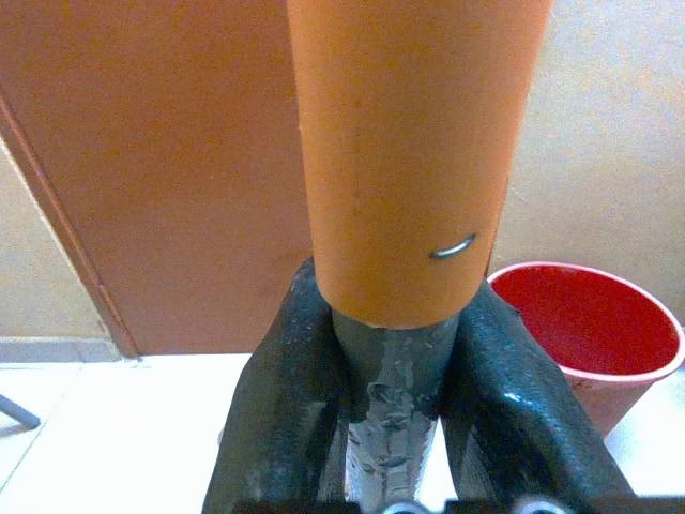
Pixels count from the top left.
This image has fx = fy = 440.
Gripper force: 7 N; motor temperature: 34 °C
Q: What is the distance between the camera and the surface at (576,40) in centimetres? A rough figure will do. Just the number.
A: 60
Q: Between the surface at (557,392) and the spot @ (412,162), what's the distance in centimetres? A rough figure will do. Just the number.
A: 4
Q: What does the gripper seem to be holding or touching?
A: Its dark fingers seem to be closed around the lower, grey part of an upright cylindrical object.
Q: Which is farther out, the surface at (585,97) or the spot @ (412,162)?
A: surface at (585,97)
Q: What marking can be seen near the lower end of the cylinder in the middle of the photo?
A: There is a small, shiny, silvery curved mark that looks like a staple.
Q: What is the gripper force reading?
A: The gripper force reading is 7 N.
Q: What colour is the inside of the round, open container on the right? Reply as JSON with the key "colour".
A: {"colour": "red"}
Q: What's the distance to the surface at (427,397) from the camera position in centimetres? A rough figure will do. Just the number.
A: 7
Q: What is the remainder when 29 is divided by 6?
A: The remainder is 5.
